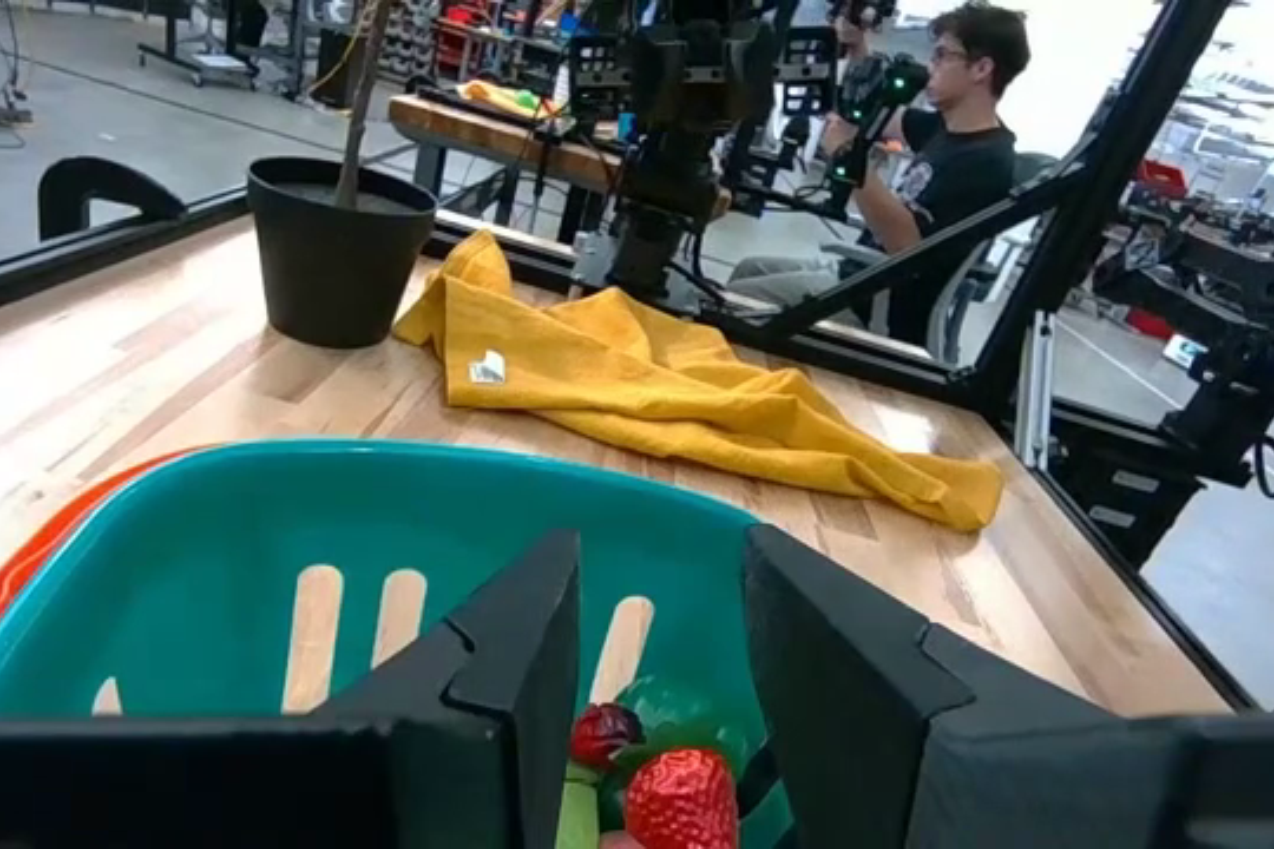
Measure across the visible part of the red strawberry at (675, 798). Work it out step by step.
True size ≈ 3.0 cm
Edges: (626, 798), (734, 798)
Apparent size = 734 - 626 = 108 px
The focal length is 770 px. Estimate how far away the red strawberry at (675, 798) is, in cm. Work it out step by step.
Distance from the camera = focal length * true size / apparent size = 770 * 3.0 / 108 = 21.4 cm
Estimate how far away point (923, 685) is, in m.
0.063
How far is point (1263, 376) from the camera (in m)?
0.722
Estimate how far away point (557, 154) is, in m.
1.716
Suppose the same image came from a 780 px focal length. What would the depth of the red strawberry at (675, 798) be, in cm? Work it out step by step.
Distance from the camera = focal length * true size / apparent size = 780 * 3.0 / 108 = 21.7 cm
